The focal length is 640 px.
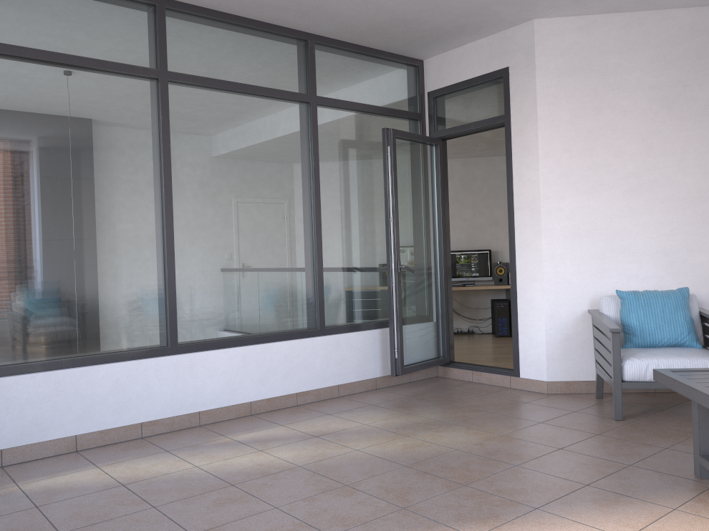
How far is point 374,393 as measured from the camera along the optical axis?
5.19 m

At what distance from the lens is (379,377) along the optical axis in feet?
17.6

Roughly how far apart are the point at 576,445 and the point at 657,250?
77.9 inches

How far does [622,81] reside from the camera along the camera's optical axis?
4838 millimetres

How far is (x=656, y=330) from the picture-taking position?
171 inches

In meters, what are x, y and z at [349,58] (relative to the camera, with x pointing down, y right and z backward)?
(-1.73, -0.04, -5.29)

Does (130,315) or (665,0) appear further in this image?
(665,0)

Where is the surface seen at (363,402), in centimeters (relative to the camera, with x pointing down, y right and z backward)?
(105, 7, -486)

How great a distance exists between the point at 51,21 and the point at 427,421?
344cm

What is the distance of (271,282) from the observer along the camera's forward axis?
4.78 meters

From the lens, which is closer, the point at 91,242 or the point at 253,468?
the point at 253,468

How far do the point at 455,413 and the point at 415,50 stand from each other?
10.2 ft

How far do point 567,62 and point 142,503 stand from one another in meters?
4.21

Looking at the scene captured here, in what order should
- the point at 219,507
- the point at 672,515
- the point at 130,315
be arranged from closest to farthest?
the point at 672,515
the point at 219,507
the point at 130,315

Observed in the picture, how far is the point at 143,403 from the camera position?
4081mm

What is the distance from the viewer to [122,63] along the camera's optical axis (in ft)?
13.3

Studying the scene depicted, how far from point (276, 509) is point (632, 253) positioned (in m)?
3.39

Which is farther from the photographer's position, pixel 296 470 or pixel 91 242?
pixel 91 242

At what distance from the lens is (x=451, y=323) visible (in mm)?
5853

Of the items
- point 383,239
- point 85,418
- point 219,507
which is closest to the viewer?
point 219,507

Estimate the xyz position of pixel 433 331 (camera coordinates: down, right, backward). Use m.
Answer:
(0.58, 0.70, -5.59)

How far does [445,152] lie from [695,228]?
7.11 feet

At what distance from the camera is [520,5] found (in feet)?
15.1
